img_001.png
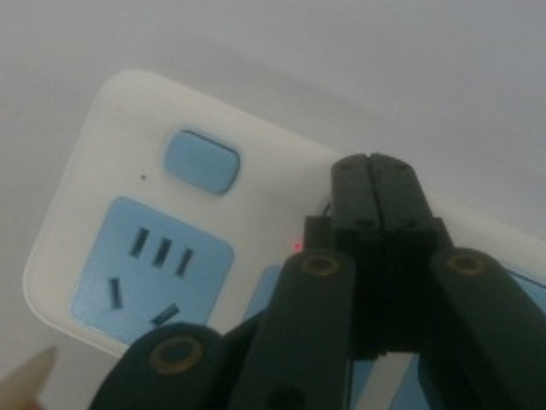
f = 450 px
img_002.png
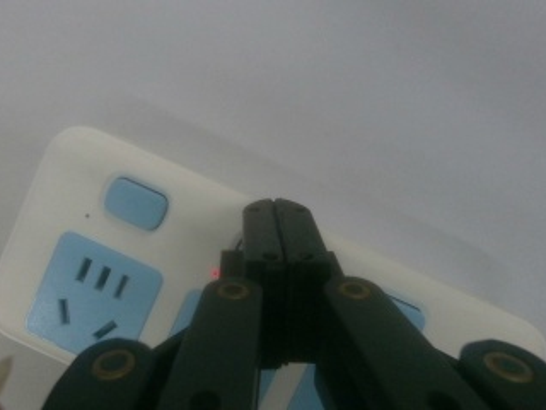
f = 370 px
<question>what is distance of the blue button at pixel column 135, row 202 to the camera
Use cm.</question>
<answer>about 11.1 cm</answer>
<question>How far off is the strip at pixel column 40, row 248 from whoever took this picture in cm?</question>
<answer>about 11.3 cm</answer>
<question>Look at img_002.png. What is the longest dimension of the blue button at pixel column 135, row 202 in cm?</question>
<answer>about 1.9 cm</answer>
